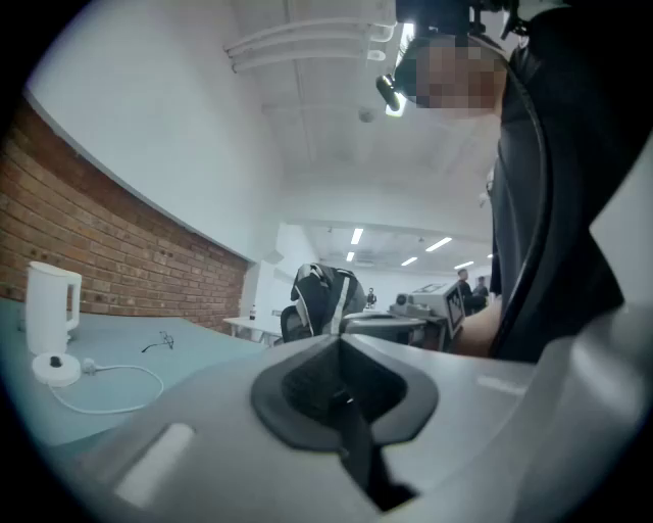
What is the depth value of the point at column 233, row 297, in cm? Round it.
Looks like 156 centimetres.
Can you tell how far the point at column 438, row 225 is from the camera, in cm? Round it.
Depth: 199 centimetres.
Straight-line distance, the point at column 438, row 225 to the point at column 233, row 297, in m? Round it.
Just about 2.89 metres.
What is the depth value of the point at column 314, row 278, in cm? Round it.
About 74 centimetres from the camera.
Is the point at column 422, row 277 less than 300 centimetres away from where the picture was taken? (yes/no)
no
